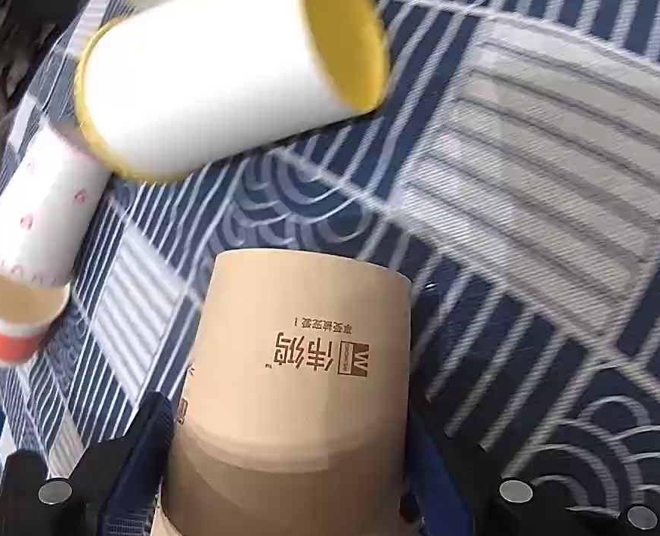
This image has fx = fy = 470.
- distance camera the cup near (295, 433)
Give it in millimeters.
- about 89 millimeters
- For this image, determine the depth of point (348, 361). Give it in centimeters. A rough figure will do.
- about 10 centimeters
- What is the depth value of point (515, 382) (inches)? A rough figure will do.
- about 4 inches
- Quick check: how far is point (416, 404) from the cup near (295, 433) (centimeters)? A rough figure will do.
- about 3 centimeters
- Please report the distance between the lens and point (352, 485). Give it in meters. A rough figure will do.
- about 0.09 meters
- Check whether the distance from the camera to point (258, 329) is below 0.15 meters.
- yep
